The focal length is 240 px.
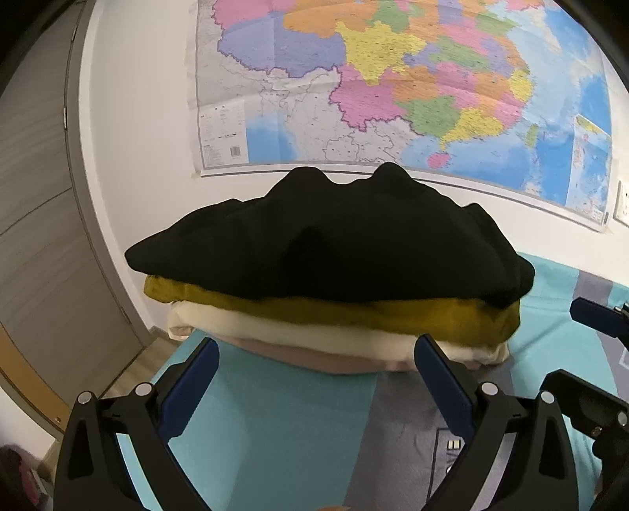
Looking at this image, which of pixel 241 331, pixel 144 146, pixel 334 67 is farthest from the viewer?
pixel 144 146

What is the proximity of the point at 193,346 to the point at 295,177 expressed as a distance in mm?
238

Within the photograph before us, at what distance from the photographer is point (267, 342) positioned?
204 mm

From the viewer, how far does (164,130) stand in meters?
0.460

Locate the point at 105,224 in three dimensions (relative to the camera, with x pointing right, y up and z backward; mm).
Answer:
(-898, 181, -755)

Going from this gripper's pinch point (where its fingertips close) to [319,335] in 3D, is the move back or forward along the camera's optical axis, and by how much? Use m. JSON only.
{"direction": "forward", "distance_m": 0.061}

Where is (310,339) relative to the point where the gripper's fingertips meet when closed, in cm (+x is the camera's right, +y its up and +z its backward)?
(-0.1, -2.6, -6.3)

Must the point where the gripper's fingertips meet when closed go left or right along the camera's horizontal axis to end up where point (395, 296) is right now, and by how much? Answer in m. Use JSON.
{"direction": "right", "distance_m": 0.062}

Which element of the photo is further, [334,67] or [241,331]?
[334,67]

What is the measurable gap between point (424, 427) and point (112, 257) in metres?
1.255

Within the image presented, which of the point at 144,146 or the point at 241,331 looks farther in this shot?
the point at 144,146

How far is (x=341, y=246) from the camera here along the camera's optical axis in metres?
0.166

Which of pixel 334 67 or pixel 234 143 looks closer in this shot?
pixel 334 67

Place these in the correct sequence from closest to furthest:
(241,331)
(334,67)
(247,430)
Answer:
(247,430) < (241,331) < (334,67)

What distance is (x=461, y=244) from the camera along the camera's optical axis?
0.557 feet

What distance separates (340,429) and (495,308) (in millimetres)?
172

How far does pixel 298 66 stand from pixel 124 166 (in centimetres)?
65.7

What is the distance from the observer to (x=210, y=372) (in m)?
0.096

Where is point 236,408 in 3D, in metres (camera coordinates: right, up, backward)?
(-0.066, -0.125, -0.179)

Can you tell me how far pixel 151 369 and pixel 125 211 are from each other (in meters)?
0.809

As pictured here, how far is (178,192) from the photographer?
535 millimetres

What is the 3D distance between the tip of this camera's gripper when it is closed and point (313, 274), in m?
0.048

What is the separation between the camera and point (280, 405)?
0.183m

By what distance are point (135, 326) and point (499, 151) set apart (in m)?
1.530

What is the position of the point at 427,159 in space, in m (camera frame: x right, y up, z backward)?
(0.180, 0.166, -0.321)

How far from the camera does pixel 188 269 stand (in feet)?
0.651

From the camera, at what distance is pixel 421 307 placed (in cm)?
17.4
